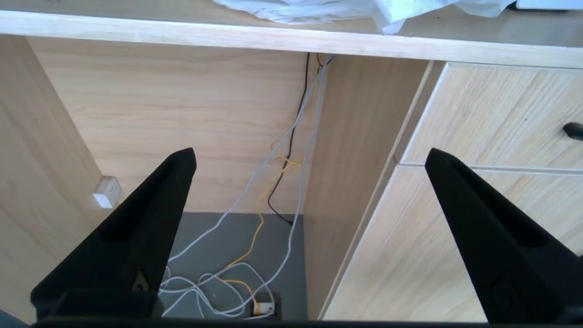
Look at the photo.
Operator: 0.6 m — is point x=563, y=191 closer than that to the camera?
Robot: Yes
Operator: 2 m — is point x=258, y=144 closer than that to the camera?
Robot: Yes
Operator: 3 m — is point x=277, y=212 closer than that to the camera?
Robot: Yes
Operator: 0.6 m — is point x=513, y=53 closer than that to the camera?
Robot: Yes
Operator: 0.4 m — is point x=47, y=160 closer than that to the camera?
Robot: No
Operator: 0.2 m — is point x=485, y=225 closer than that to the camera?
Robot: Yes
